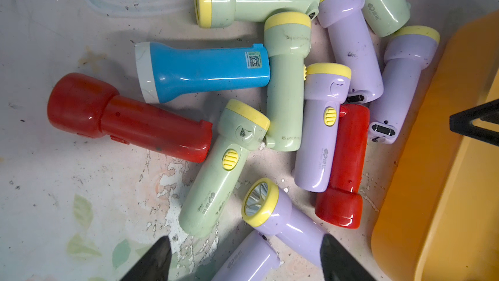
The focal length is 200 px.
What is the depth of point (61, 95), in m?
0.146
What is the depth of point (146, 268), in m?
0.072
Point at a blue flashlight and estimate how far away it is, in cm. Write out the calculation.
Location: (201, 71)
Edges: (137, 73), (269, 67)
Span in the image = sqrt((269 - 137)^2 + (73 - 67)^2) = 132 px
Actual span ≈ 11.3 cm
Depth = focal length * actual span / span in the image = 200 * 11.3 / 132 = 17.1 cm
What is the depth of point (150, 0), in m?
0.191
